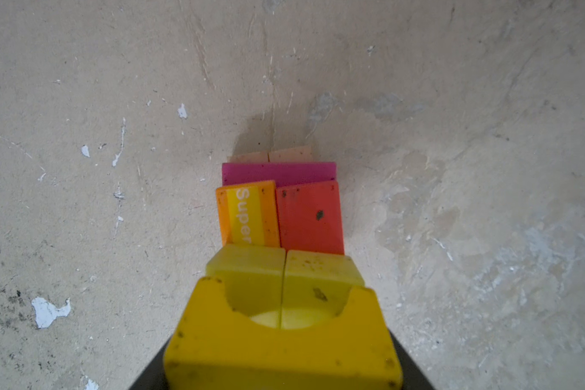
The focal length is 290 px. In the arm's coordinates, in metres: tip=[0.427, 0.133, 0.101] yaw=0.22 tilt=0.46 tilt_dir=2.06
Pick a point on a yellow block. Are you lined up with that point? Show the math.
Yellow block: at (321, 276)
Going straight down, the gripper lands at: (288, 265)
Error right in the picture ≈ 0.017 m
Error up in the picture ≈ 0.018 m (measured parallel to the ground, though from here the point appears below the landing spot)
Picture right, in the arm's axes = (cos(yaw), sin(yaw)) = (cos(0.22), sin(0.22)) = (0.976, 0.218)
Picture up, in the arm's axes = (-sin(yaw), cos(yaw)) = (-0.218, 0.976)
Move = error right * picture right + error up * picture up = 0.017 * (0.976, 0.218) + 0.018 * (-0.218, 0.976) = (0.013, 0.021) m
Goal = tip + move = (0.427, 0.133) + (0.013, 0.021) = (0.440, 0.154) m
Distance to move = sqrt(0.013^2 + 0.021^2) = 0.025 m
Lined up (within 0.02 m)? 0.025 >= 0.02, so no
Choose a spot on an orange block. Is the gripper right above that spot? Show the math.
Orange block: at (247, 209)
Going straight down, the gripper lands at: (288, 265)
Error right in the picture ≈ -0.016 m
Error up in the picture ≈ 0.038 m
Picture right, in the arm's axes = (cos(yaw), sin(yaw)) = (cos(0.22), sin(0.22)) = (0.976, 0.218)
Picture up, in the arm's axes = (-sin(yaw), cos(yaw)) = (-0.218, 0.976)
Move = error right * picture right + error up * picture up = -0.016 * (0.976, 0.218) + 0.038 * (-0.218, 0.976) = (-0.024, 0.034) m
Goal = tip + move = (0.427, 0.133) + (-0.024, 0.034) = (0.403, 0.167) m
Distance to move = sqrt((-0.024)^2 + 0.034^2) = 0.042 m
Lined up (within 0.02 m)? 0.042 >= 0.02, so no
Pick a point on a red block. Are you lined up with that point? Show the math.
Red block: at (310, 218)
Going straight down, the gripper lands at: (288, 265)
Error right in the picture ≈ 0.014 m
Error up in the picture ≈ 0.035 m
Picture right, in the arm's axes = (cos(yaw), sin(yaw)) = (cos(0.22), sin(0.22)) = (0.976, 0.218)
Picture up, in the arm's axes = (-sin(yaw), cos(yaw)) = (-0.218, 0.976)
Move = error right * picture right + error up * picture up = 0.014 * (0.976, 0.218) + 0.035 * (-0.218, 0.976) = (0.006, 0.037) m
Goal = tip + move = (0.427, 0.133) + (0.006, 0.037) = (0.433, 0.170) m
Distance to move = sqrt(0.006^2 + 0.037^2) = 0.037 m
Lined up (within 0.02 m)? 0.037 >= 0.02, so no
